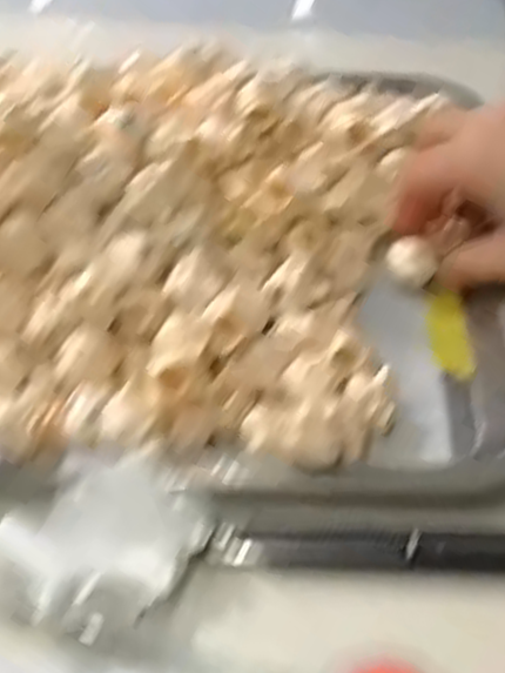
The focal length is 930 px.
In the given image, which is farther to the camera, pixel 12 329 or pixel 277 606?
pixel 12 329

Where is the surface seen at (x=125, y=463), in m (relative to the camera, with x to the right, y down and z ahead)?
(-0.043, 0.042, 0.317)

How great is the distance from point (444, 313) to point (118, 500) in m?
0.159

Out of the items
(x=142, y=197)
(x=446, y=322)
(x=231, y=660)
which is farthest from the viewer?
(x=446, y=322)

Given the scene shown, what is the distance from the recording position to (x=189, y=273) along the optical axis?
334 mm

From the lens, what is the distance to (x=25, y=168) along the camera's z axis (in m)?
0.349

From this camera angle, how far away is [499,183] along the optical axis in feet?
1.126

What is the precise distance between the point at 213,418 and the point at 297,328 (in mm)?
47

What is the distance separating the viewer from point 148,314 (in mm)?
343

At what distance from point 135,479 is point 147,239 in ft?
0.294

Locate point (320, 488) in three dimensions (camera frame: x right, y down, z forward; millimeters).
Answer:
(23, 51, 319)

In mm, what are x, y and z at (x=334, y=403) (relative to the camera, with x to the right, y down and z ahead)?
(28, 23, 320)

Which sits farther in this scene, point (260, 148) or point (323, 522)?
point (260, 148)

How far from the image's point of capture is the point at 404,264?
39.0cm

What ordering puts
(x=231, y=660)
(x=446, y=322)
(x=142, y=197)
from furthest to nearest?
(x=446, y=322)
(x=142, y=197)
(x=231, y=660)

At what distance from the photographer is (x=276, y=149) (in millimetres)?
393

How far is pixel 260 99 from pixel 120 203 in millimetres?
87

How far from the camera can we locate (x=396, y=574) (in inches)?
12.13

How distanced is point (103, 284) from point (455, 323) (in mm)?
145

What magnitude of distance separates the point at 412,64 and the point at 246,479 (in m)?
0.350

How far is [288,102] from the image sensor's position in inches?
17.02

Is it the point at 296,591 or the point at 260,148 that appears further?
the point at 260,148

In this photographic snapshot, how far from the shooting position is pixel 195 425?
1.103 feet
